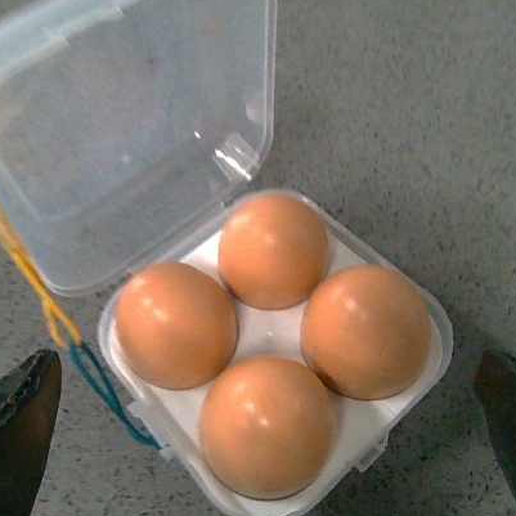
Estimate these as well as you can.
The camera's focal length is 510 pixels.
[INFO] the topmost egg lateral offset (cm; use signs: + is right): +1
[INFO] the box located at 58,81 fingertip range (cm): 10
